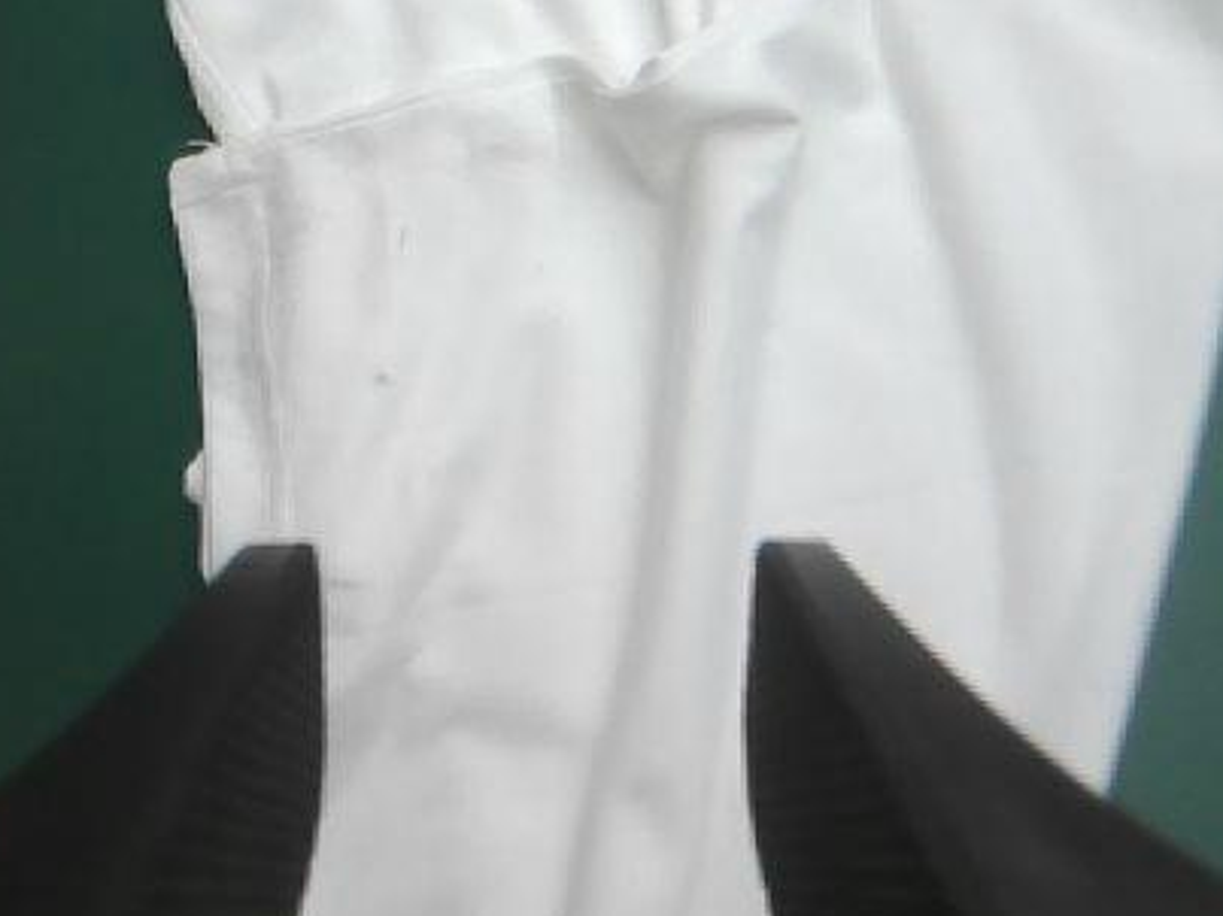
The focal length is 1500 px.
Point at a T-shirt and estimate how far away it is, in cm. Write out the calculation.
Pixel: (729, 16)
Edges: (198, 327), (1221, 327)
Size in pixels = 1221 - 198 = 1023 px
Physical size: about 24.6 cm
Distance from the camera = focal length * physical size / size in pixels = 1500 * 24.6 / 1023 = 36.1 cm
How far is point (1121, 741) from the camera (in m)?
0.336
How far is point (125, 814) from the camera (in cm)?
7.8
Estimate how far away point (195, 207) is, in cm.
38.2
